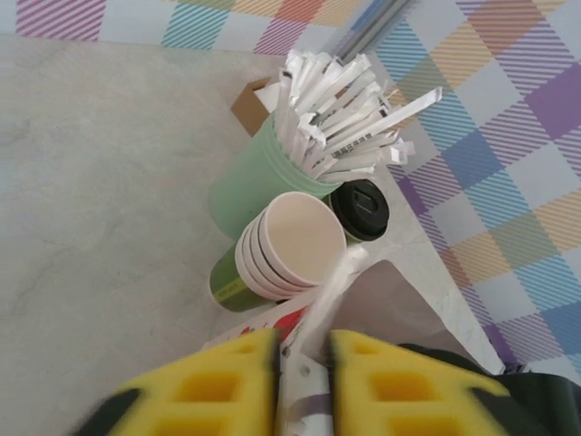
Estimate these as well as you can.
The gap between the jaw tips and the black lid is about 37 cm.
